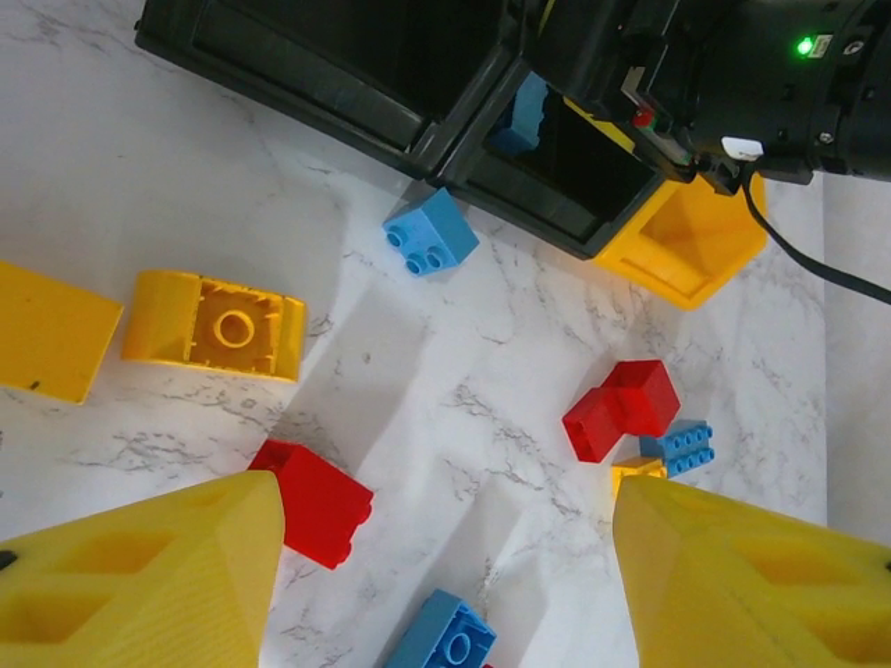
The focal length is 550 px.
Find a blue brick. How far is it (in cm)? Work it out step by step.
Pixel: (432, 233)
Opposite edges: (413, 208), (449, 267)
Apparent size = √((449 - 413)² + (267 - 208)²) = 69 px
Actual size ≈ 3.1 cm
Distance = focal length × actual size / apparent size = 550 × 3.1 / 69 = 24.7 cm
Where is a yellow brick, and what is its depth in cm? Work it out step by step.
Pixel: (57, 327)
Opposite edges: (27, 389), (62, 283)
Apparent size = √((62 - 27)² + (389 - 283)²) = 112 px
Actual size ≈ 3.1 cm
Distance = focal length × actual size / apparent size = 550 × 3.1 / 112 = 15.2 cm
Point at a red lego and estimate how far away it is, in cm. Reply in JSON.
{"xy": [326, 504], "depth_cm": 19.8}
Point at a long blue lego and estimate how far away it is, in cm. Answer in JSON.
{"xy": [685, 451], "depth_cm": 38.3}
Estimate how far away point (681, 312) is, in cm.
43.6
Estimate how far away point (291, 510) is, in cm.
19.0
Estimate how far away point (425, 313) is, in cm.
27.4
